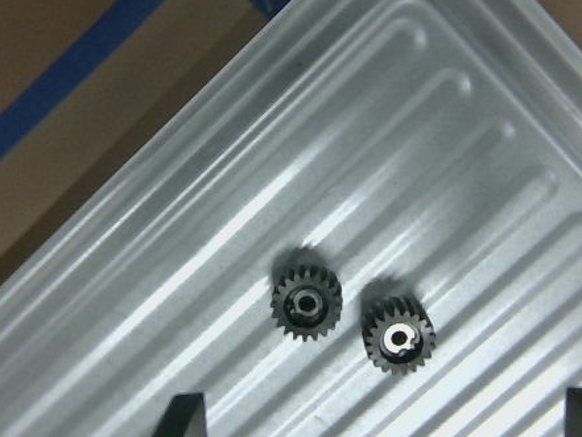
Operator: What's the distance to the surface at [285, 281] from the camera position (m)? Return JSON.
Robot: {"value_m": 0.175}
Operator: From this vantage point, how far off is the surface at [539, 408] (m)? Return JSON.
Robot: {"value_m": 0.186}
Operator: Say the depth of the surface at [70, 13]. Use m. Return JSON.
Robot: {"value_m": 0.178}
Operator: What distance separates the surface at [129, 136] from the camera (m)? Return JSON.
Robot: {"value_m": 0.182}
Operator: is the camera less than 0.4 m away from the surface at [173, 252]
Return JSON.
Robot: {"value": true}
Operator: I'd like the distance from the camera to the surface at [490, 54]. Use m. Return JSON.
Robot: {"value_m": 0.170}
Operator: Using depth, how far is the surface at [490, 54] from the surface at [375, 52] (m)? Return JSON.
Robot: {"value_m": 0.033}
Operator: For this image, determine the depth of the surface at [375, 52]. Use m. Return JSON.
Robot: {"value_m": 0.171}
